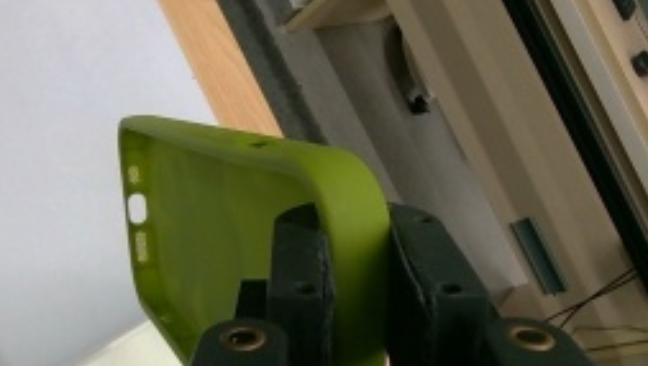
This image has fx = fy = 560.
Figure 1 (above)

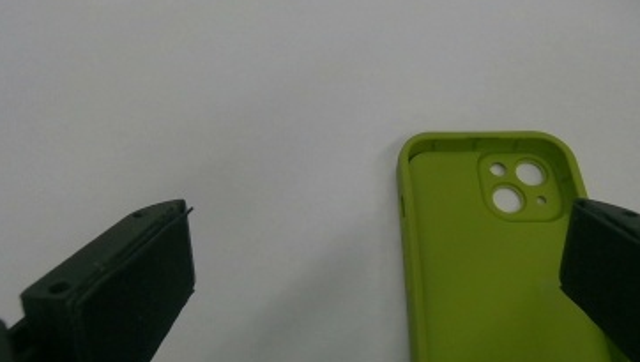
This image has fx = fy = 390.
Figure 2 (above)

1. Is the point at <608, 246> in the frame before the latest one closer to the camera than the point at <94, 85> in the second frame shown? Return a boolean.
False
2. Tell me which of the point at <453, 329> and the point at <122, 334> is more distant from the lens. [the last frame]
point at <453, 329>
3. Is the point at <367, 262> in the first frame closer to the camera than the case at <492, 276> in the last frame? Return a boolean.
True
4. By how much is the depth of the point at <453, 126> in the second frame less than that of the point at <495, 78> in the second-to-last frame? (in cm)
121
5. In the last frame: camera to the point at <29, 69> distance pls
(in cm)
22
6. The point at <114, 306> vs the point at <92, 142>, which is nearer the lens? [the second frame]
point at <114, 306>
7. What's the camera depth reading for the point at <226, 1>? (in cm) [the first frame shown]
156
